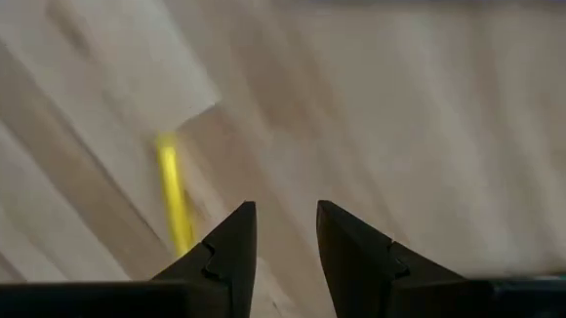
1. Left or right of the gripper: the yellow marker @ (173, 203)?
left
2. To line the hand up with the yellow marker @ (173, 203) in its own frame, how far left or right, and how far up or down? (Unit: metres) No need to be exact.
0.06 m to the left; 0.04 m down
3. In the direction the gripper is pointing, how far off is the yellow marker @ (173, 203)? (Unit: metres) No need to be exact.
about 0.07 m
